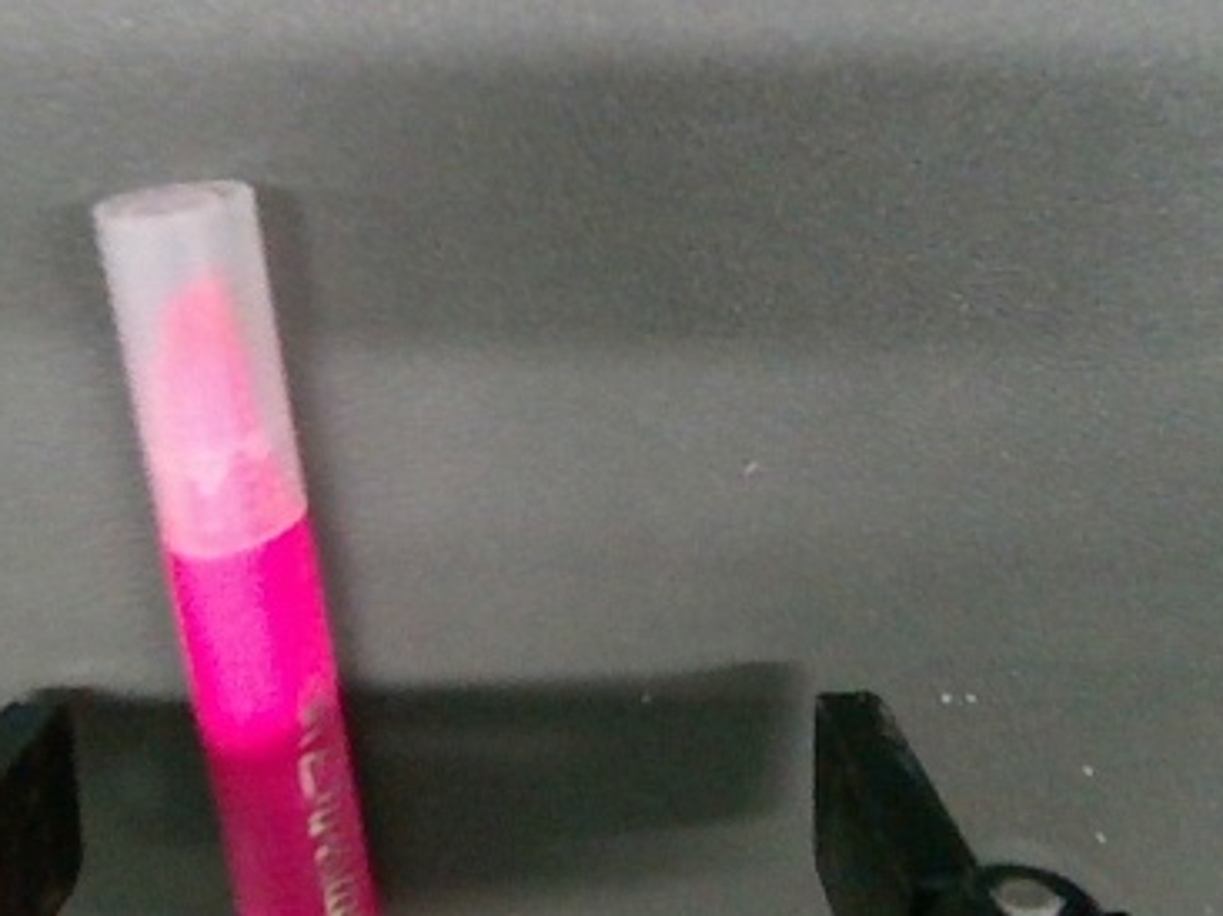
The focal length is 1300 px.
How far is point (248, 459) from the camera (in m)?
0.130
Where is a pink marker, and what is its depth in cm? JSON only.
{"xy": [182, 245], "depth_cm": 12.4}
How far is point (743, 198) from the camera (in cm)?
13.0
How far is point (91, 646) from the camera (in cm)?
14.2
